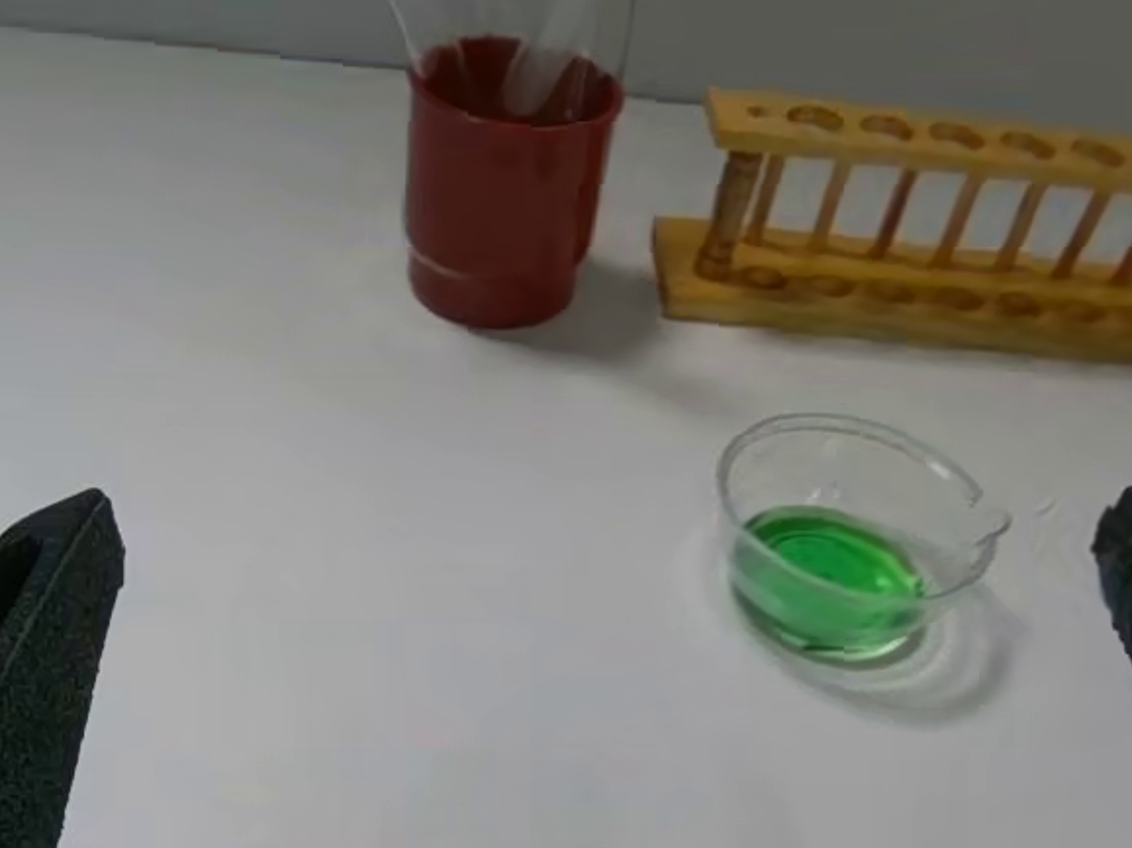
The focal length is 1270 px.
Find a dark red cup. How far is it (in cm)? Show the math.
Pixel: (508, 171)
Endpoints: (410, 163), (597, 206)
Size in the image = sqrt((597 - 410)**2 + (206 - 163)**2) = 192 px
Actual size ~ 7.3 cm
Depth = focal length * actual size / size in the image = 1270 * 7.3 / 192 = 48.3 cm
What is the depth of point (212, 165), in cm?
56.5
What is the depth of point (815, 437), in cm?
47.0
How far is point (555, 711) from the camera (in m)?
0.37
